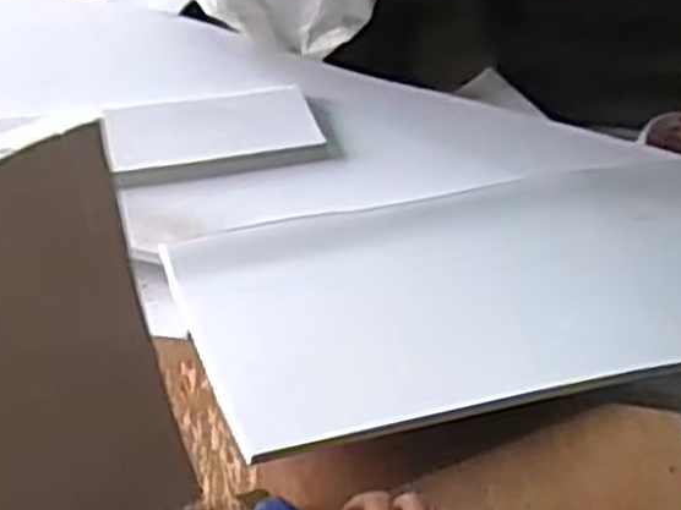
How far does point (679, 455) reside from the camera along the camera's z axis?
0.651 meters

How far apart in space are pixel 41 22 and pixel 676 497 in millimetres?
578

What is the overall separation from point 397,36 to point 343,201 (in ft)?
0.844

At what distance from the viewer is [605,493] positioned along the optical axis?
0.628 meters

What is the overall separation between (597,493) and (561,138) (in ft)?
1.140

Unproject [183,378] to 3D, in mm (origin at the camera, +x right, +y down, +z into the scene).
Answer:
(-106, 83, 642)

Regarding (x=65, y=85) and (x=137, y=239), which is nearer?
(x=137, y=239)

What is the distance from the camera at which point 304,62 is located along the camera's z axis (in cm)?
82.5

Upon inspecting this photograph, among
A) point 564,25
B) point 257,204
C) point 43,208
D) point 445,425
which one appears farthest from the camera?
point 564,25

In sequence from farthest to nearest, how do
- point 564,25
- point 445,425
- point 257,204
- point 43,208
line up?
point 564,25
point 257,204
point 445,425
point 43,208

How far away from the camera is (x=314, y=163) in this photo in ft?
2.589

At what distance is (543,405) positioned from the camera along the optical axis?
0.659 m

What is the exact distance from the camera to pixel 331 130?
80.3cm

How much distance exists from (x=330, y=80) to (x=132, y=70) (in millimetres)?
165

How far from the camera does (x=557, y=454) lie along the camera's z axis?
0.642 m

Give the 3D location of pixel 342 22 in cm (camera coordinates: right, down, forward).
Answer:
(-0.1, -19.0, 81.3)

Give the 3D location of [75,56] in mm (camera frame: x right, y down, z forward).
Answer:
(-215, -162, 773)

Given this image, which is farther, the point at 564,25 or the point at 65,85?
the point at 564,25

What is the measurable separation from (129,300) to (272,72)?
15.78 inches

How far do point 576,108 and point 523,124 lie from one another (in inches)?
5.92

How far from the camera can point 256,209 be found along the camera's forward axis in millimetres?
752

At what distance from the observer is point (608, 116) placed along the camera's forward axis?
1.001m

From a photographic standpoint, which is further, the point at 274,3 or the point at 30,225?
the point at 274,3
